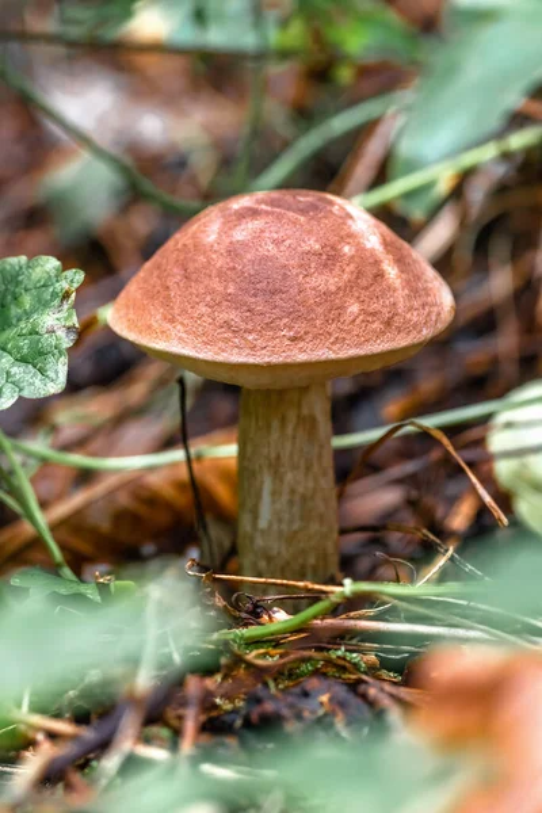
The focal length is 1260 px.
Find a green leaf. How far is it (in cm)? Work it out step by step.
Pixel: (52, 584)
Opposite edges: (11, 577), (98, 594)
Size in pixels = √((98 − 11)² + (594 − 577)²) = 89 px
Actual size ≈ 2.0 cm
Depth = focal length × actual size / size in pixels = 1260 × 2.0 / 89 = 28.3 cm
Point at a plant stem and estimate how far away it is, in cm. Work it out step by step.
Pixel: (342, 598)
Opposite edges: (214, 636), (477, 584)
Size in pixels = √((477 − 214)² + (636 − 584)²) = 268 px
Actual size ≈ 5.6 cm
Depth = focal length × actual size / size in pixels = 1260 × 5.6 / 268 = 26.3 cm
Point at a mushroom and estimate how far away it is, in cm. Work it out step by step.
Pixel: (283, 344)
Opposite edges: (283, 190), (289, 577)
Size in pixels = √((289 − 283)² + (577 − 190)²) = 387 px
Actual size ≈ 9.4 cm
Depth = focal length × actual size / size in pixels = 1260 × 9.4 / 387 = 30.6 cm
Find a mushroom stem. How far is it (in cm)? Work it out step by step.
Pixel: (287, 484)
Opposite edges: (283, 389), (290, 577)
Size in pixels = √((290 − 283)² + (577 − 389)²) = 188 px
Actual size ≈ 5.2 cm
Depth = focal length × actual size / size in pixels = 1260 × 5.2 / 188 = 34.9 cm
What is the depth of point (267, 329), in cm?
29.1
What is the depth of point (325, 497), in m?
0.355
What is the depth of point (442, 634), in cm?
27.0
